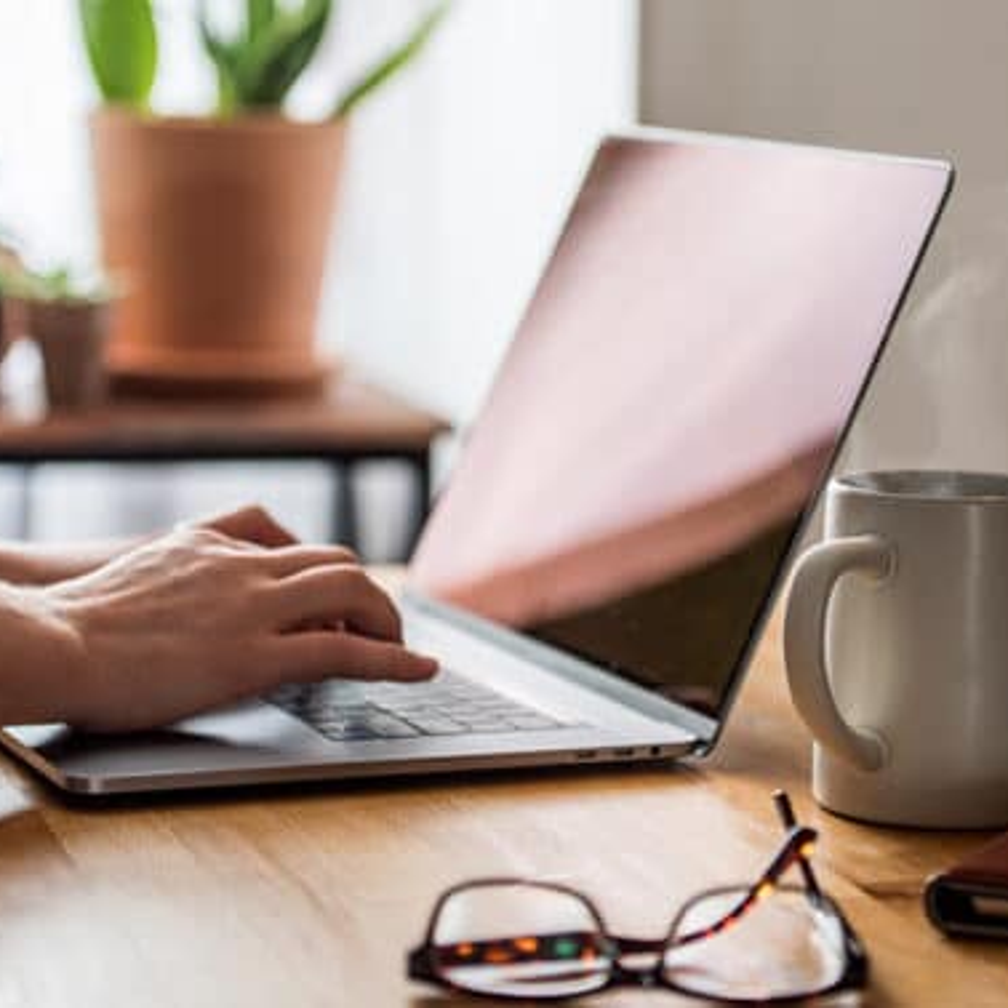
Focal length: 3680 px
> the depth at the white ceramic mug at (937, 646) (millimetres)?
1048 mm
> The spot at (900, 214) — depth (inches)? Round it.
46 in
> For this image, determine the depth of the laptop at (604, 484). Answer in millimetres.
1284 mm
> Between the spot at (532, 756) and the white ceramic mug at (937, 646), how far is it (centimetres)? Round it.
14 cm
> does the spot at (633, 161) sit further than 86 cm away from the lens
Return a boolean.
true
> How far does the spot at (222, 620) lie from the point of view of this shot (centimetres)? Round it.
114 cm
